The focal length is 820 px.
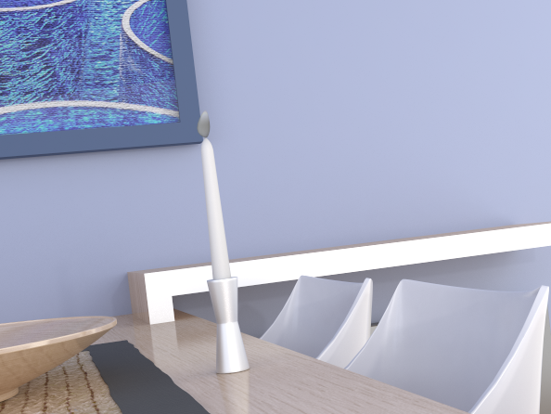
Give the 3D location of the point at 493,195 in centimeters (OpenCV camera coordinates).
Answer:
(73, -4, 274)

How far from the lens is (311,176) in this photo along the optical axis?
258 centimetres

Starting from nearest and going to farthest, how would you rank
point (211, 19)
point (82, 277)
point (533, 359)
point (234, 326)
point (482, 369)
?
point (533, 359) → point (234, 326) → point (482, 369) → point (82, 277) → point (211, 19)

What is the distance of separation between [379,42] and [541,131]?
650 mm

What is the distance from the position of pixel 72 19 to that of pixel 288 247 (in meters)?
0.91

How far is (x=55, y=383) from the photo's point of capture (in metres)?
1.16

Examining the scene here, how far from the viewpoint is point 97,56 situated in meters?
2.36

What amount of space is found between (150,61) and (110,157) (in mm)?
299

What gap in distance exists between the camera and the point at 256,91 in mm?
2549

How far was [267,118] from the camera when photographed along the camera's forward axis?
100 inches

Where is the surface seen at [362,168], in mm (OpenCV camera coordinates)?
(277, -122, 2624)

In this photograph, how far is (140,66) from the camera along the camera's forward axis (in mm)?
2391

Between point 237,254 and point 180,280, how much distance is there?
52 centimetres

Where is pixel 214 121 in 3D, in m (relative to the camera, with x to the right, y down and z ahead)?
(-0.18, -0.26, 2.51)

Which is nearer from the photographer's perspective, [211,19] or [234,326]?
[234,326]

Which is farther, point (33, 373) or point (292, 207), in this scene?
point (292, 207)

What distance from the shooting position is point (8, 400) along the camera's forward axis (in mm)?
1058

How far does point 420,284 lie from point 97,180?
1.30 meters

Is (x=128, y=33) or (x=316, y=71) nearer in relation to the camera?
(x=128, y=33)

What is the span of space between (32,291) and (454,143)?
1404mm

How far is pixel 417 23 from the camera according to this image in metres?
2.71

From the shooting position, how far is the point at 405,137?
2668 mm

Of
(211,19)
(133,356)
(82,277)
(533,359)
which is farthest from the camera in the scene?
(211,19)
